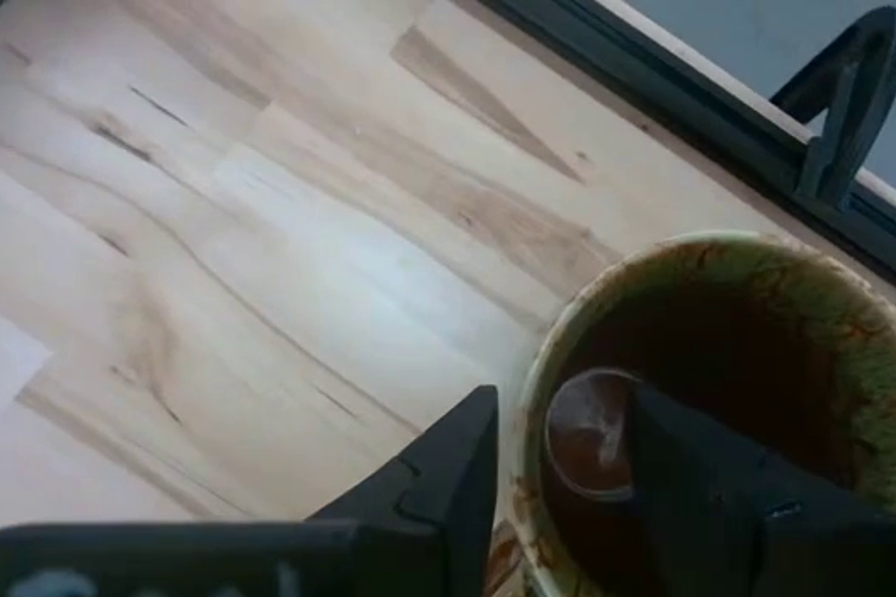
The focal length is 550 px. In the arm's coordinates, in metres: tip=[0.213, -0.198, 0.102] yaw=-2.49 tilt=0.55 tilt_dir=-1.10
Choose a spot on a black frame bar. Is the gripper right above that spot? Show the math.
Black frame bar: at (587, 34)
Going straight down, the gripper lands at: (501, 406)
Offset right in the picture ≈ 0.037 m
Offset up in the picture ≈ 0.167 m
Picture right, in the arm's axes = (cos(yaw), sin(yaw)) = (cos(-2.49), sin(-2.49)) = (-0.795, -0.606)
Picture up, in the arm's axes = (-sin(yaw), cos(yaw)) = (0.606, -0.795)
Move = offset right * picture right + offset up * picture up = 0.037 * (-0.795, -0.606) + 0.167 * (0.606, -0.795) = (0.072, -0.155) m
New position = tip + move = (0.213, -0.198) + (0.072, -0.155) = (0.285, -0.353) m
Length of the move = sqrt(0.072^2 + (-0.155)^2) = 0.171 m
Lined up (within 0.02 m)? 0.171 >= 0.02, so no
